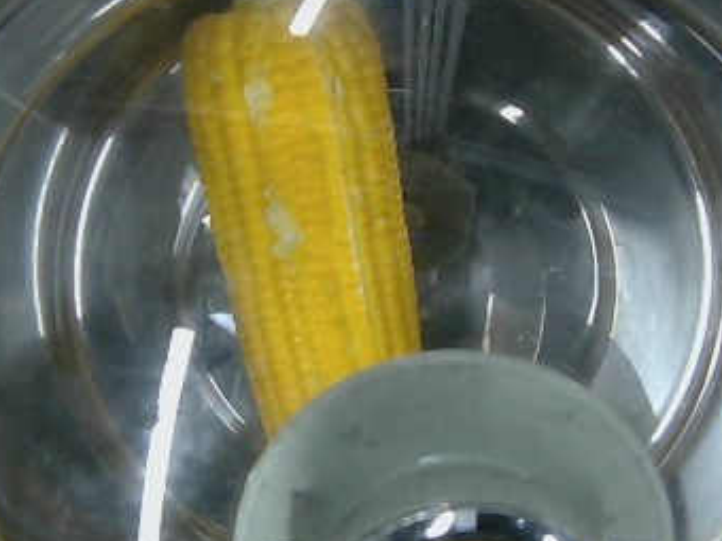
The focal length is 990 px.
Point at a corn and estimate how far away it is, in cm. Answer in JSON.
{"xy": [291, 130], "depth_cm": 23.5}
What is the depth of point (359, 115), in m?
0.239
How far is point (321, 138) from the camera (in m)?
0.237
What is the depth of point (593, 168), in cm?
27.5
